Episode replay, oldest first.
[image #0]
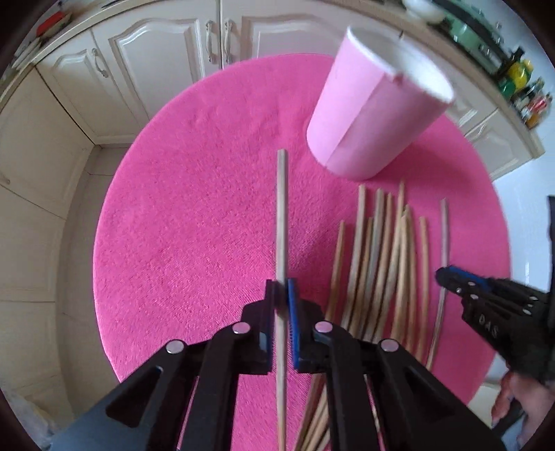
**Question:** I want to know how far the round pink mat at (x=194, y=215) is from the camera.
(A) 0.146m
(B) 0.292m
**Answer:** (A) 0.146m

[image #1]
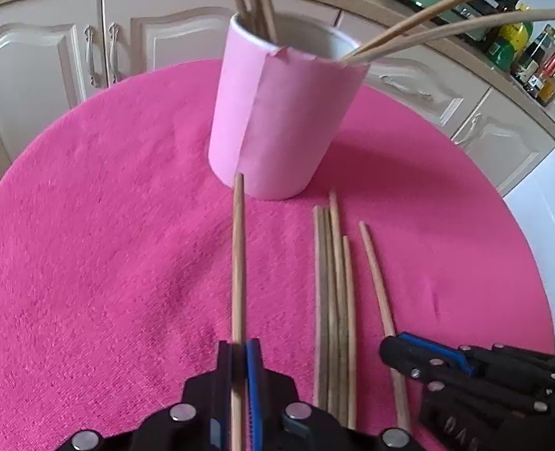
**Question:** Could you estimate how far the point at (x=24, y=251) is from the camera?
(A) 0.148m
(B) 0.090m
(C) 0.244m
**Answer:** (A) 0.148m

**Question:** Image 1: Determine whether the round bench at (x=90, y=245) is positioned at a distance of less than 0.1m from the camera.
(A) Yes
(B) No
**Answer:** (B) No

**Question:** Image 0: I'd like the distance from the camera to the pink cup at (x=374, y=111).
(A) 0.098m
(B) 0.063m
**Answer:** (A) 0.098m

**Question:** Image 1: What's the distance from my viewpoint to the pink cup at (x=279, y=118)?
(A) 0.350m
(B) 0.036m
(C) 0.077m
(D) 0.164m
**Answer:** (D) 0.164m

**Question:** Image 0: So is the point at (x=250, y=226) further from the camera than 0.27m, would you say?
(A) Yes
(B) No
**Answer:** (B) No

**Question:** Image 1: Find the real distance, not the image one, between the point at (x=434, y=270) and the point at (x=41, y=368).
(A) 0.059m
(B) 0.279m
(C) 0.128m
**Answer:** (B) 0.279m

